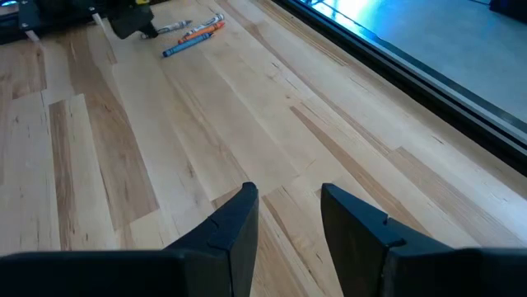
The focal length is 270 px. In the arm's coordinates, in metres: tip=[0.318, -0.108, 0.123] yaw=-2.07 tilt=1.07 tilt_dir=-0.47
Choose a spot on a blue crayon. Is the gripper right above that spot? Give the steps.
Blue crayon: at (203, 36)
Spot straight below the gripper: (291, 282)
Error right in the picture ≈ -0.125 m
Error up in the picture ≈ 0.374 m
Picture right, in the arm's axes = (cos(yaw), sin(yaw)) = (cos(-2.07), sin(-2.07)) = (-0.479, -0.878)
Picture up, in the arm's axes = (-sin(yaw), cos(yaw)) = (0.878, -0.479)
Move = error right × picture right + error up × picture up = -0.125 × (-0.479, -0.878) + 0.374 × (0.878, -0.479) = (0.388, -0.069) m
Target = tip + move = (0.318, -0.108) + (0.388, -0.069) = (0.706, -0.177) m
Distance to move = √(0.388² + (-0.069)²) = 0.394 m
Lined up (within 0.02 m)? 0.394 ≥ 0.02, so no
